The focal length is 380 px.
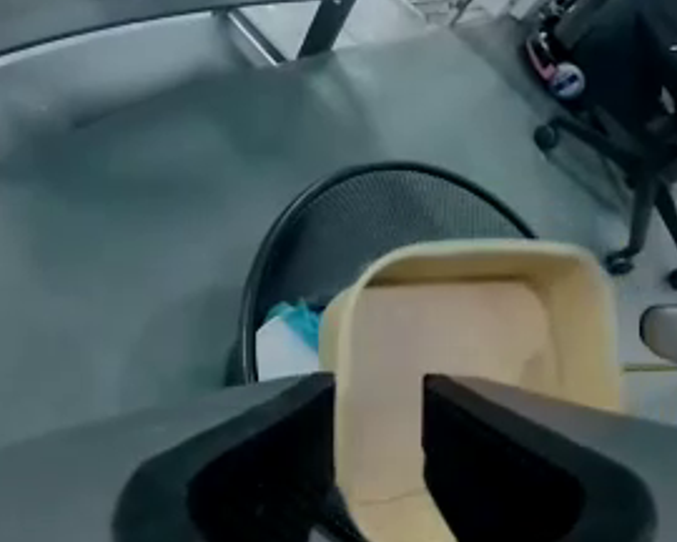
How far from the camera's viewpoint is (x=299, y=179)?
20.87 inches

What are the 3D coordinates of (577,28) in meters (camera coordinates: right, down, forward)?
(0.793, -0.781, 0.938)

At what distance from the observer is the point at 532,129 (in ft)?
2.995

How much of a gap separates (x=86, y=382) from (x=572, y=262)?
16.68 inches

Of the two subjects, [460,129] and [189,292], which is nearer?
[189,292]

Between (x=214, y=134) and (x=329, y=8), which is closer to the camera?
(x=214, y=134)

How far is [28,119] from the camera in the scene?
511mm

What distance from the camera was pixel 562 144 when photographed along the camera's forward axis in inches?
37.73

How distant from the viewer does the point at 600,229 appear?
846mm

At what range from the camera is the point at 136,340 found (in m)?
0.379

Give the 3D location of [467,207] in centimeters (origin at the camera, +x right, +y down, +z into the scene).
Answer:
(9.5, -4.6, 26.5)

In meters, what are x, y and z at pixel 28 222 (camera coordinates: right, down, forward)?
(-0.350, -0.041, 0.368)

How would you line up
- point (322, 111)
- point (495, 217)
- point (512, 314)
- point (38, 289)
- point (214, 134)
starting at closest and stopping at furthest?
point (512, 314) < point (495, 217) < point (38, 289) < point (214, 134) < point (322, 111)

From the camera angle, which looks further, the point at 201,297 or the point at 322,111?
the point at 322,111

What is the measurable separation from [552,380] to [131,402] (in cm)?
36.7

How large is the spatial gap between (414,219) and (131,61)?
27.34 inches

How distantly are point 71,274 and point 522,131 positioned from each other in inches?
39.23

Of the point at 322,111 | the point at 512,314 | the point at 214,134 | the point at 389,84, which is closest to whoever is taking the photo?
the point at 512,314

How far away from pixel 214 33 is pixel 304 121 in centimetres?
42.5

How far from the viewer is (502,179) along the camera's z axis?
74.4 centimetres

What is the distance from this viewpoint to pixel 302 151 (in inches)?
21.64

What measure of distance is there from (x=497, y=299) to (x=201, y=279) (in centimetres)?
34.2

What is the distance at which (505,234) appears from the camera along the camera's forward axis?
10.49 inches
